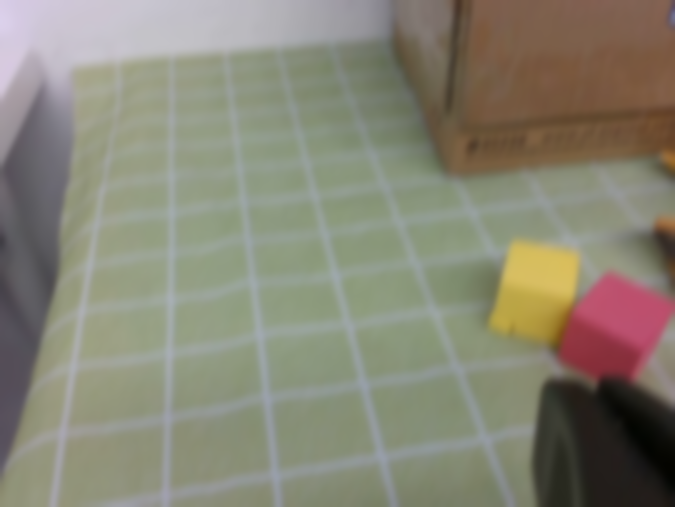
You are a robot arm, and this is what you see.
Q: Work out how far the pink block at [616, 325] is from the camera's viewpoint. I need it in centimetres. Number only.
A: 31.8
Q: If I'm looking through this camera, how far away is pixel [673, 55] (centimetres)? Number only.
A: 42.0
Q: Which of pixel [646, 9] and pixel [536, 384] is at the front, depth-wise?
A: pixel [536, 384]
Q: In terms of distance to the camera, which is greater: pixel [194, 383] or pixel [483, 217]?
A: pixel [483, 217]
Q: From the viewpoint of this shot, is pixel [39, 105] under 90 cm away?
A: Yep
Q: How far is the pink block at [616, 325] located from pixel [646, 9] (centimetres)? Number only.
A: 20.3
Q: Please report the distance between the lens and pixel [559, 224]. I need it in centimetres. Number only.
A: 43.2
